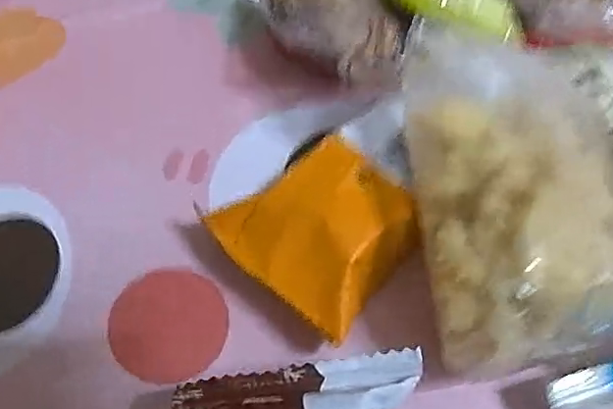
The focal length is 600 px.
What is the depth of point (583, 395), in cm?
13.4
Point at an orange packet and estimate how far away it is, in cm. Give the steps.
Pixel: (327, 234)
Opposite edges: (299, 159), (381, 285)
Size in the image = sqrt((381 - 299)^2 + (285 - 159)^2) = 150 px
Actual size: about 4.0 cm
Distance from the camera = focal length * actual size / size in the image = 600 * 4.0 / 150 = 16.0 cm
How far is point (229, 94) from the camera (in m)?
0.20
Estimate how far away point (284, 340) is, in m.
0.16
